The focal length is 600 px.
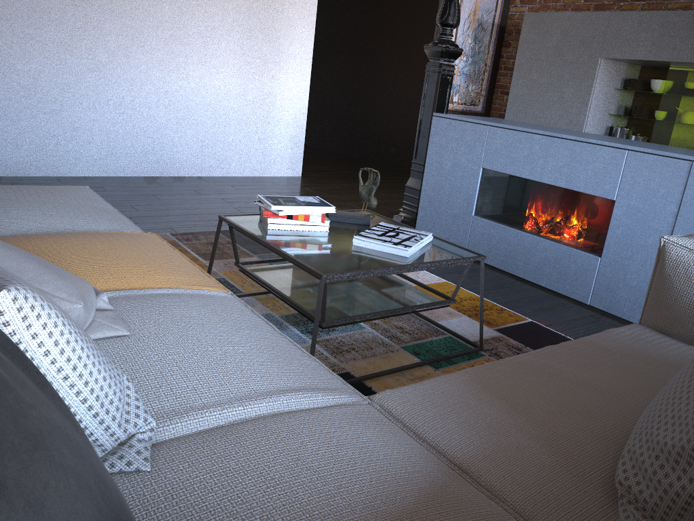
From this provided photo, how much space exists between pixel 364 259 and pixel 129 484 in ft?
4.29

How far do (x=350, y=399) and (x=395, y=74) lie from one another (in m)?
6.27

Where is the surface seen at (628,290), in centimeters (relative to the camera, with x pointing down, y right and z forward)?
(13, 139, 296)

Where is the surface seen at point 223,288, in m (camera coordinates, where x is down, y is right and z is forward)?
(0.07, -0.37, 1.80)

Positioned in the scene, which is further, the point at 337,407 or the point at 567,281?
the point at 567,281

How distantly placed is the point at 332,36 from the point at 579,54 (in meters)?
3.48

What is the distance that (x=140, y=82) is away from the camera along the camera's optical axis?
483 centimetres

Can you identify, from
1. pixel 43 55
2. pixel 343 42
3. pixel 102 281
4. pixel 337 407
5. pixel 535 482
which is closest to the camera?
pixel 535 482

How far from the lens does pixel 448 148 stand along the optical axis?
12.6ft

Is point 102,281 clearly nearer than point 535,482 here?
No

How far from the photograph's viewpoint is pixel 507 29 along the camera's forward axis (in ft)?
23.0

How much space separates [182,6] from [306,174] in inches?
78.1

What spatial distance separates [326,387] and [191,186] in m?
3.96

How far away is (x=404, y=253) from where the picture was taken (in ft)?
7.11

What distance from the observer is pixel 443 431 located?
1.16 meters

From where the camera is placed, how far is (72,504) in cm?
54

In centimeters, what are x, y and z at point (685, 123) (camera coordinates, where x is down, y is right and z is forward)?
(-121, 291, 517)

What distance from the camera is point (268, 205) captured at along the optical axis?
2.32m

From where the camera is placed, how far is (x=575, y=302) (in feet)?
10.5

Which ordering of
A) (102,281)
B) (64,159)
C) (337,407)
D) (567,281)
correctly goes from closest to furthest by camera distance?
(337,407) < (102,281) < (567,281) < (64,159)

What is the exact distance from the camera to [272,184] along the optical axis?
539cm

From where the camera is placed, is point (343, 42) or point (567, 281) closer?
point (567, 281)

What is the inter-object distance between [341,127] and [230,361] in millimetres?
6951
